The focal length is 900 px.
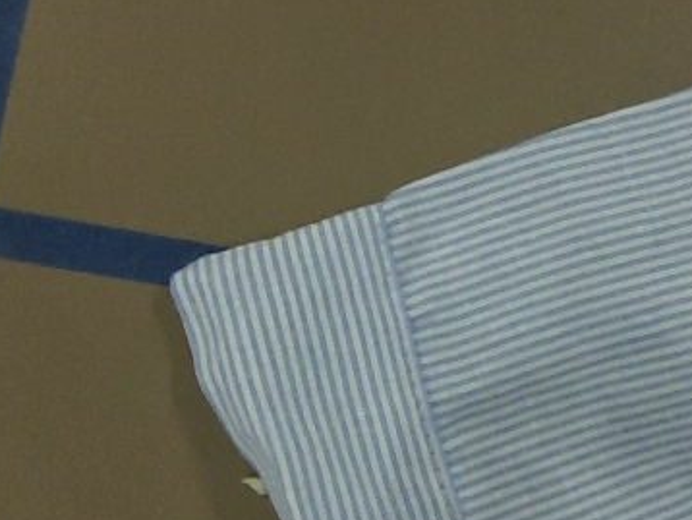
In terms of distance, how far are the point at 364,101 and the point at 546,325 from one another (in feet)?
0.194

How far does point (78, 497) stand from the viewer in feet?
0.583

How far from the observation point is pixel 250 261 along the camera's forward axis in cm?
18.0

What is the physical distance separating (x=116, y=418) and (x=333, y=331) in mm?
45

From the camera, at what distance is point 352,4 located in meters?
0.188

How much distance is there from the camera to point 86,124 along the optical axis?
0.184 meters

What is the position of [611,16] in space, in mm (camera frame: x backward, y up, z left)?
(-189, 52, -57)

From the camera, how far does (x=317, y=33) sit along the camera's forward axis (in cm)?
18.7

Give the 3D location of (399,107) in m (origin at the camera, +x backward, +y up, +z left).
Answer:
(-0.186, 0.032, -0.011)

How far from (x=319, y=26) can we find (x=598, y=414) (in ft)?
0.321

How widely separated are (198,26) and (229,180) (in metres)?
0.032

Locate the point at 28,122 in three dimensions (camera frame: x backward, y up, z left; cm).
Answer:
(-18.4, 2.7, 6.2)

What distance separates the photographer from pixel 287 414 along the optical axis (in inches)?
6.92

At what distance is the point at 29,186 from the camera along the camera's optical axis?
0.600 feet

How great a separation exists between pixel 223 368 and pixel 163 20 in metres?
0.071

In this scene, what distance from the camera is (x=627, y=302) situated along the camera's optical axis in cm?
18.0

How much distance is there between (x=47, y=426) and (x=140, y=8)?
0.276 ft

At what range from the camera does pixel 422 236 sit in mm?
181
